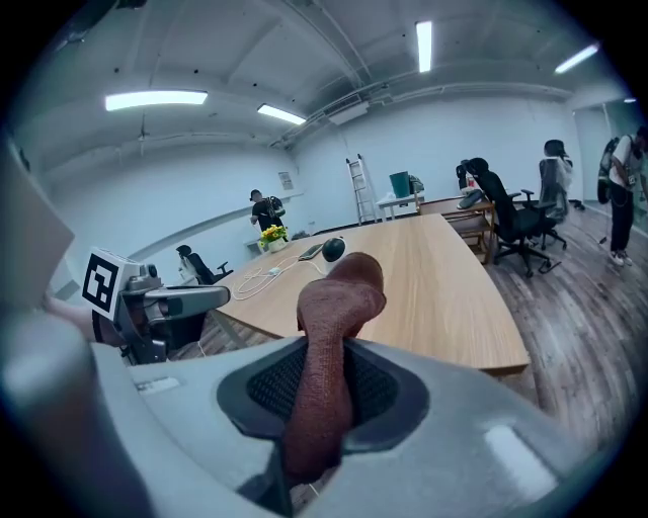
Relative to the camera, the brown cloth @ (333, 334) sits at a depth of 9 centimeters.
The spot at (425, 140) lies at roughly 259 centimeters from the camera.
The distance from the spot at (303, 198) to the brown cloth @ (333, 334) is 497 centimeters.
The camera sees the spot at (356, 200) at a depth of 396 centimeters.
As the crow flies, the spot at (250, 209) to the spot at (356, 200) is 272 centimeters.
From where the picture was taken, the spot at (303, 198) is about 459 centimeters away.
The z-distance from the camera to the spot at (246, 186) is 305 centimeters.
